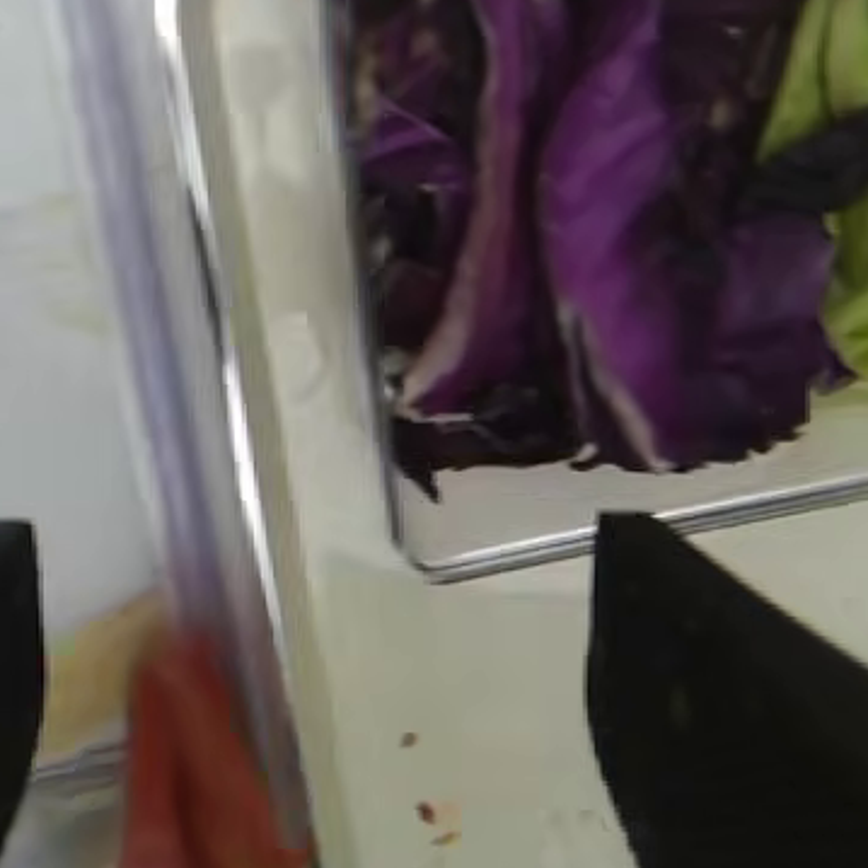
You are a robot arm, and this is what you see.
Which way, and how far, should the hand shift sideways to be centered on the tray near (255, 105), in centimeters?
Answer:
left 1.1 cm
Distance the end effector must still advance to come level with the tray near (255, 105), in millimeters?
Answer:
147 mm
